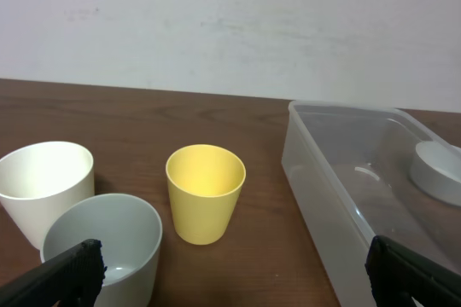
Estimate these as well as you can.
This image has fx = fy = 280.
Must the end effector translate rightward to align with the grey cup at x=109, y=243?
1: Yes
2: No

2

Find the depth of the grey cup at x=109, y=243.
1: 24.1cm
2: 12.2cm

1

